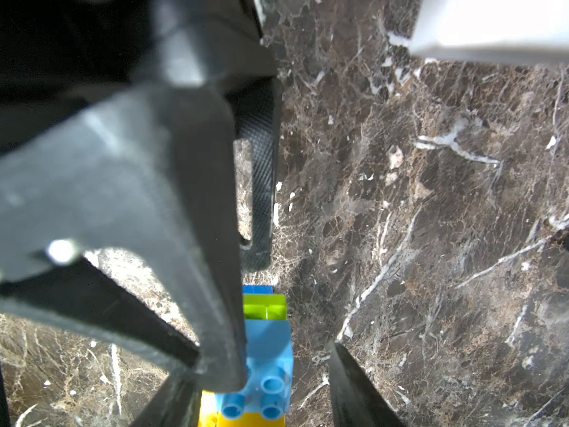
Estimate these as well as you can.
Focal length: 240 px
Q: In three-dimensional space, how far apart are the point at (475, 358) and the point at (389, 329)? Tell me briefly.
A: Somewhere around 10.3 centimeters.
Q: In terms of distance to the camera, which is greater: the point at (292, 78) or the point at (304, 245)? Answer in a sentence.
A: The point at (304, 245) is more distant.
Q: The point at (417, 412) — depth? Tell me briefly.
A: Looks like 27.9 centimeters.
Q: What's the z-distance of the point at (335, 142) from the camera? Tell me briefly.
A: Approximately 19.2 centimeters.
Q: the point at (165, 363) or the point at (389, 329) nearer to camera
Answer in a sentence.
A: The point at (165, 363) is closest.
